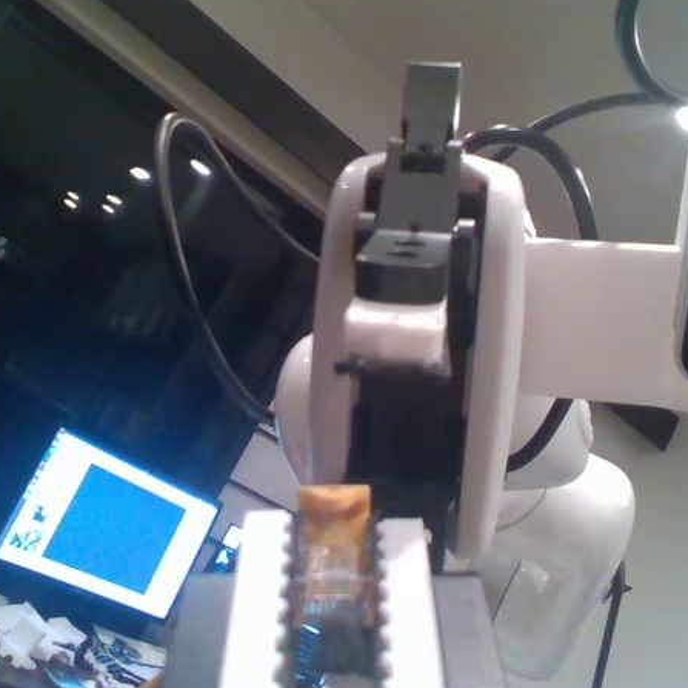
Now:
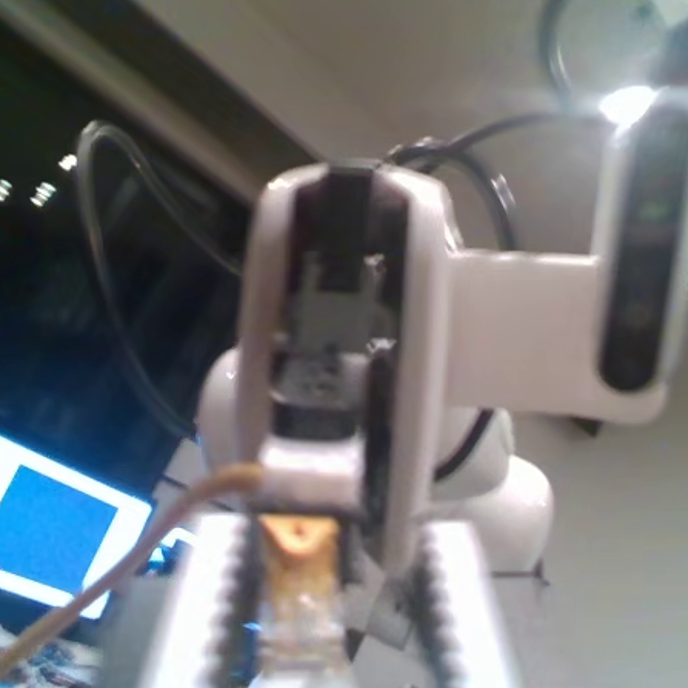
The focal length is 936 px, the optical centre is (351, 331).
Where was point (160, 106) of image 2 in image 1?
[226, 114]
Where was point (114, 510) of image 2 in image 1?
[182, 511]
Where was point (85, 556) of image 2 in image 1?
[153, 556]
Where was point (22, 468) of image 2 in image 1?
[93, 467]
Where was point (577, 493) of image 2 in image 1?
[645, 502]
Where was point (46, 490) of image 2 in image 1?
[117, 489]
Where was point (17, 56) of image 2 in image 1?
[88, 67]
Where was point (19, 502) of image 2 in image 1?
[90, 501]
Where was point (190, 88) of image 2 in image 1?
[255, 95]
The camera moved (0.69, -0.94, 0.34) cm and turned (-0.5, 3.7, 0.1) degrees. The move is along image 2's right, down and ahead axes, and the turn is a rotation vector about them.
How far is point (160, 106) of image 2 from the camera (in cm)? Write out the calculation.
In image 1: (226, 114)
Lens distortion: small
Without the rotation = (226, 114) rotated by (0.5, -3.7, -0.1) degrees = (163, 103)
Disparity in x = 163 - 160 = 3 px, too small to triangulate
Depth ≈ 261.4 cm
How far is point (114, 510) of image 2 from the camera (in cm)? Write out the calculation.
In image 1: (182, 511)
Lens distortion: small
Without the rotation = (182, 511) rotated by (0.5, -3.7, -0.1) degrees = (119, 505)
Disparity in x = 119 - 114 = 5 px, too small to triangulate
Depth ≈ 193.3 cm
